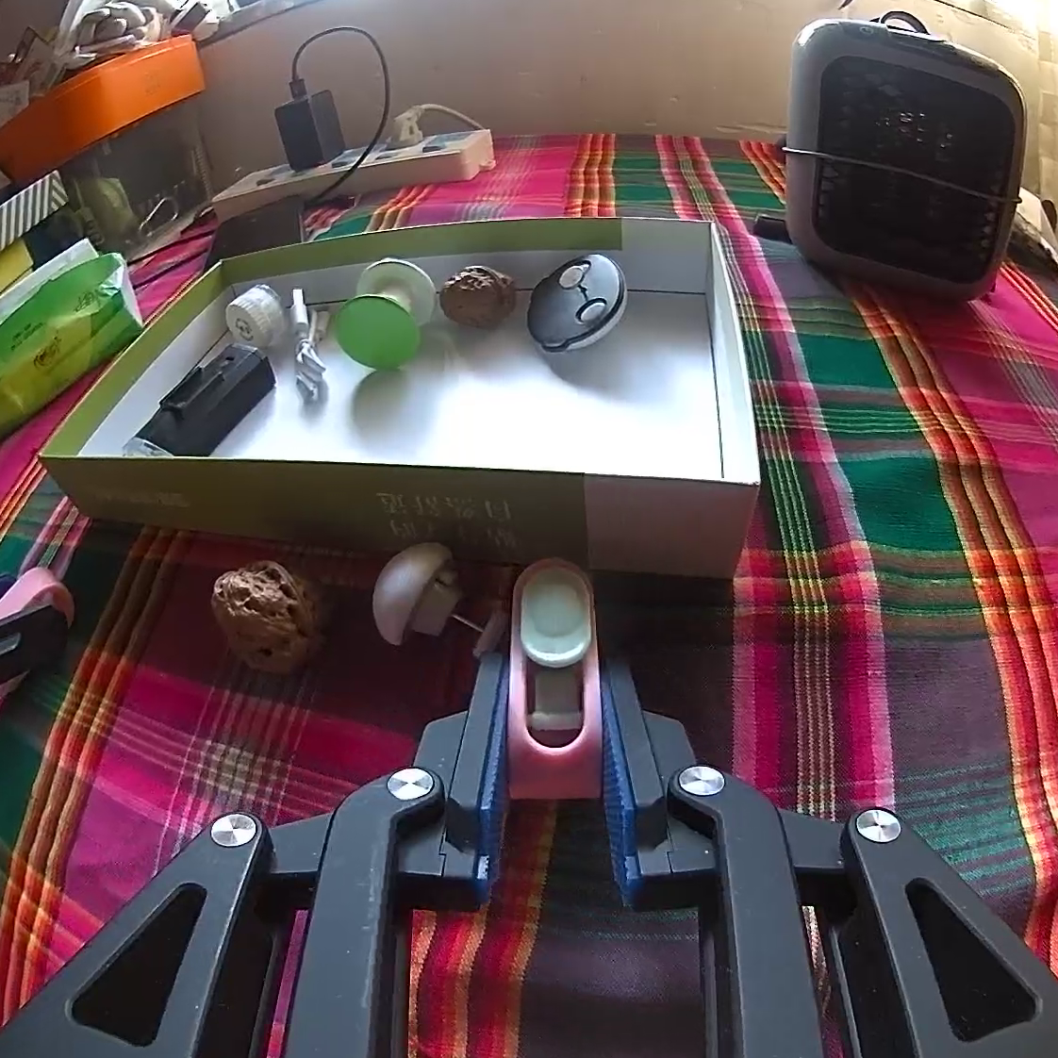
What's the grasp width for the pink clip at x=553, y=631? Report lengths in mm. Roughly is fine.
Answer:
Approx. 17mm
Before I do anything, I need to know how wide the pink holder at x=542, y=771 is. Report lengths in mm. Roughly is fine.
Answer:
Approx. 17mm
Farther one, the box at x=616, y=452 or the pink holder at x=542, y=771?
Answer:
The box
